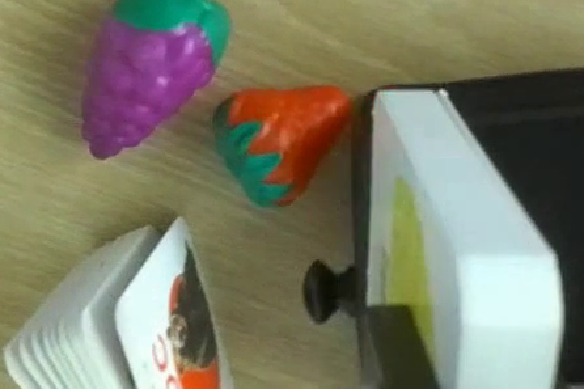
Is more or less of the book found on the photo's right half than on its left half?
more
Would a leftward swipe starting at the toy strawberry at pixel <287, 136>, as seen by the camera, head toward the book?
no
